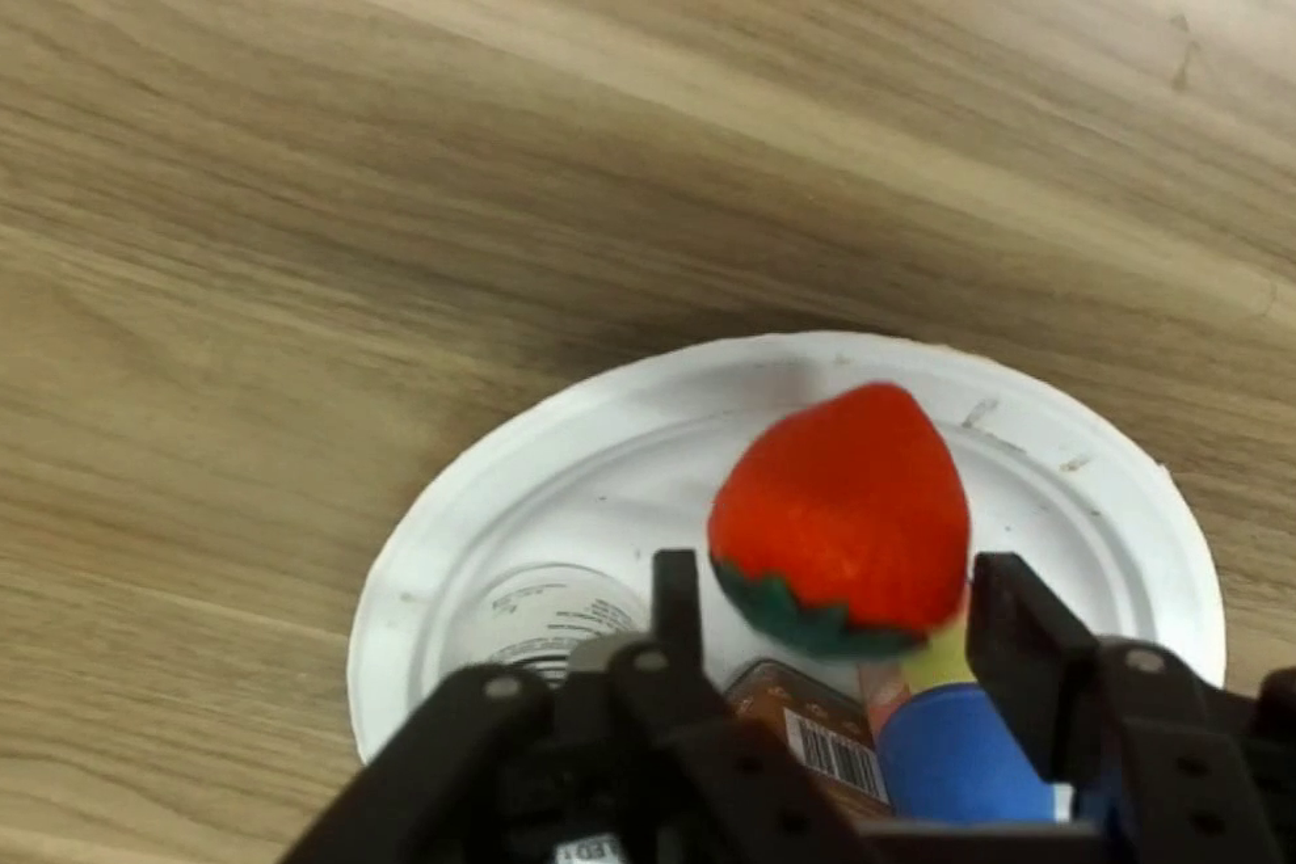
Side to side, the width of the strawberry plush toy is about 4.3 centimeters.
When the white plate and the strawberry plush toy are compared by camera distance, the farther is the white plate.
